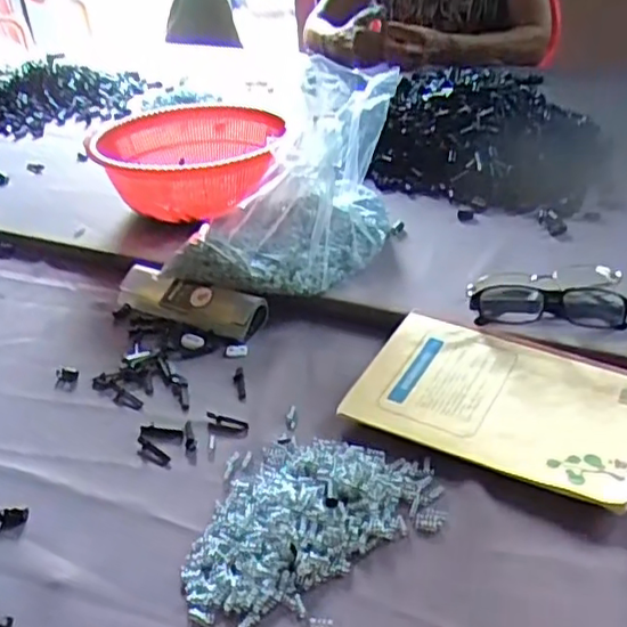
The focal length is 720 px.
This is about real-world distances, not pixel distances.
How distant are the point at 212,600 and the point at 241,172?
47.7 cm

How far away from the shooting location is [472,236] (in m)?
0.79

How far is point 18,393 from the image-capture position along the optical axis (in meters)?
0.62

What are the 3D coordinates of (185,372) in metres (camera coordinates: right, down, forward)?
(-0.111, 0.051, 0.621)

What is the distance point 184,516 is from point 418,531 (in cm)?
15.6

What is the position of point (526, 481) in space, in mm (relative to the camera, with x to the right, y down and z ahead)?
(142, 112, 481)

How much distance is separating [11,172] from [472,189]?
2.189 feet

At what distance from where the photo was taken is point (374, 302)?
68.9 centimetres

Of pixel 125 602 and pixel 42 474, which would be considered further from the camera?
pixel 42 474

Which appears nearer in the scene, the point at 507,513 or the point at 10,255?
the point at 507,513

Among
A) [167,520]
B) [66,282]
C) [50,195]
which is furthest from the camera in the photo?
[50,195]

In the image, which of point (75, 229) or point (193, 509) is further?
point (75, 229)

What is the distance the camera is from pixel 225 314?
2.201 ft

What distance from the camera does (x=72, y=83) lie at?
138.7 centimetres

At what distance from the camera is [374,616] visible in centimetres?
41.2

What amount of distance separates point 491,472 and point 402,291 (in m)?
0.26

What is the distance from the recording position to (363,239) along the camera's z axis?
2.396 ft

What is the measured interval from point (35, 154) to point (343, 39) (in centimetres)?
64.4

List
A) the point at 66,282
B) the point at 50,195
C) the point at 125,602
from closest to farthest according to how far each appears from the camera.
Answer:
the point at 125,602 → the point at 66,282 → the point at 50,195

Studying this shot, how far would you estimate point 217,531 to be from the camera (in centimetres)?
46.4

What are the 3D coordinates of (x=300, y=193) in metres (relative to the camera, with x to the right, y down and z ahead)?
(-0.013, -0.121, 0.719)

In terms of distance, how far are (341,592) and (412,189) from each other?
57.3cm

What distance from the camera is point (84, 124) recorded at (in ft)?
4.16
